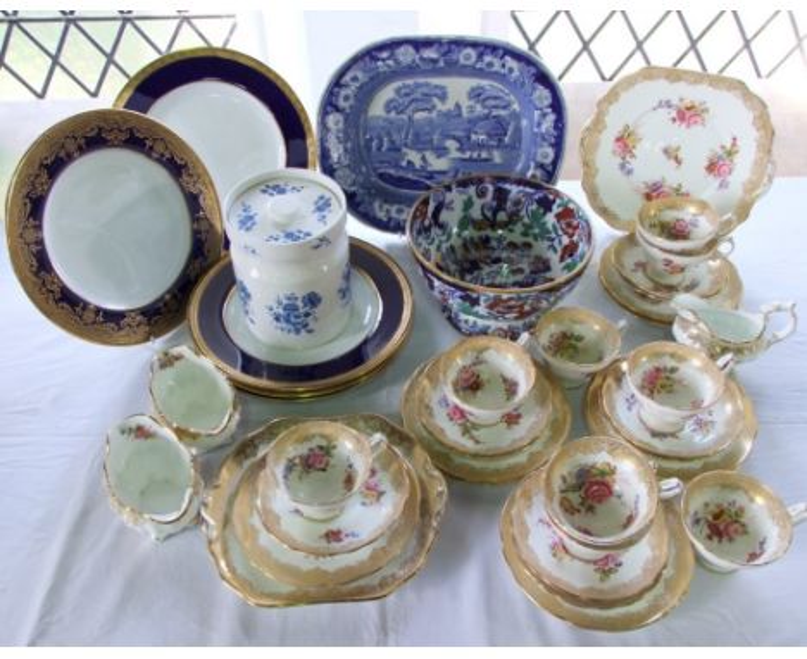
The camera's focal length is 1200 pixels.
- Does the sugar bowl at pixel (150,476) measure less than 0.04 m from side to side? Return a boolean.
- false
- Quick check: the white plate with pink floral spray at pixel (676,145) wider than 0.45 m? Return a boolean.
- false
- For the imari pattern bowl at pixel (499,251), is its width over 0.1 m? Return a boolean.
- true
- Is the sugar bowl at pixel (150,476) or is the white plate with pink floral spray at pixel (676,145) the farther one from the camera?
- the white plate with pink floral spray
- distance the sugar bowl at pixel (150,476) and the white plate with pink floral spray at pixel (676,145)
- about 0.71 m
